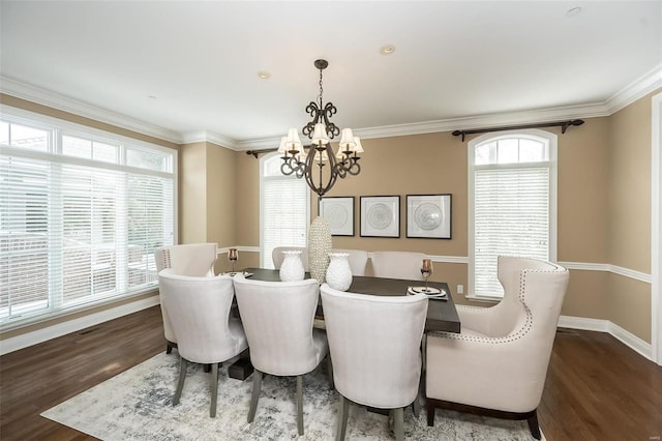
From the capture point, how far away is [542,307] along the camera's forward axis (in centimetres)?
170

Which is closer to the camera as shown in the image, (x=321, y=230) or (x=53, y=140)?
(x=321, y=230)

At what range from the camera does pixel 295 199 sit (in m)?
5.04

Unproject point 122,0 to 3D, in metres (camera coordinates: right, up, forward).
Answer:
(-1.30, 1.38, 1.83)

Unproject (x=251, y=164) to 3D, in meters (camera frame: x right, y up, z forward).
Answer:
(-1.42, 1.01, 5.27)

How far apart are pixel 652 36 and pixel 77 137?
5.68 metres

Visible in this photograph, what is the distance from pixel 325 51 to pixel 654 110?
10.5 ft

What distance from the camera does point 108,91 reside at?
321 centimetres

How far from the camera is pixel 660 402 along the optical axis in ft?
7.20

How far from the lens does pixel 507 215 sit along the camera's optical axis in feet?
12.9

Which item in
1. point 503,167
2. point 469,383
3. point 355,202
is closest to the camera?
point 469,383

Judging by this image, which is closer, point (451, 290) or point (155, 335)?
point (155, 335)

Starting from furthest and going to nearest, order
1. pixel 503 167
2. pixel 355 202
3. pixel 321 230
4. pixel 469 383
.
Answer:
pixel 355 202 > pixel 503 167 > pixel 321 230 > pixel 469 383

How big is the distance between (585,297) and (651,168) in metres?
1.66

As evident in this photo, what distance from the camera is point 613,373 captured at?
2605mm

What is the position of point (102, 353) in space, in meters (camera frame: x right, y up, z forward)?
(-2.32, -1.35, 2.98)

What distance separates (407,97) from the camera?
3.33m

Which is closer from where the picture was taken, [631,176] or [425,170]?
[631,176]

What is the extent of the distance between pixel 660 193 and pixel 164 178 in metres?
6.06

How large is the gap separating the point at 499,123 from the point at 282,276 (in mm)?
3474

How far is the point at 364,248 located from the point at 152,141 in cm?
365

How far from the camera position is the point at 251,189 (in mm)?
5285

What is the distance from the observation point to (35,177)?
3.16m
